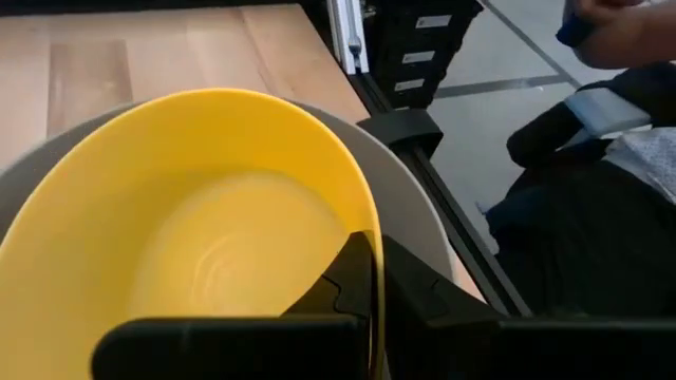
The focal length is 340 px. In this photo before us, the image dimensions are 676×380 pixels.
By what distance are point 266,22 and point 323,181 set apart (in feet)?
0.949

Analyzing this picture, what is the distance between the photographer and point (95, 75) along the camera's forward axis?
28.0 centimetres

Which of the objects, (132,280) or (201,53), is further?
(201,53)

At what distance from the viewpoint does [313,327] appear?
0.117ft

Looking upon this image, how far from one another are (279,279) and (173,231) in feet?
0.166

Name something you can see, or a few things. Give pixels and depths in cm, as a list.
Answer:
- yellow bowl [211, 232]: 14.7 cm
- black frame rail [417, 127]: 25.5 cm

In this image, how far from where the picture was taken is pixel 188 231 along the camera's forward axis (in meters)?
0.147

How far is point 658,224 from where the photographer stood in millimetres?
399

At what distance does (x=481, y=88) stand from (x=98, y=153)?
166.0 centimetres

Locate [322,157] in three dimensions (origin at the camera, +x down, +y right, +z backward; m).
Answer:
(-0.012, -0.006, -0.121)

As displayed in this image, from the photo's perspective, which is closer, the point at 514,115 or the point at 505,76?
the point at 514,115

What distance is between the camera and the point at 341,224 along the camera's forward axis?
13.6 centimetres

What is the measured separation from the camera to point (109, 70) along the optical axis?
0.937 feet

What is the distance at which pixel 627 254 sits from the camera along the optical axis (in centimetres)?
40.1

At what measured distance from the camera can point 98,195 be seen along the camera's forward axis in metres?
0.126

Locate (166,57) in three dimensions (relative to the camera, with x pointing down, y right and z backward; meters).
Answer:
(-0.122, -0.156, -0.304)

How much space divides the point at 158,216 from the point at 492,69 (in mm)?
1802

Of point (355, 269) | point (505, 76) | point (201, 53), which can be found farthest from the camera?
point (505, 76)
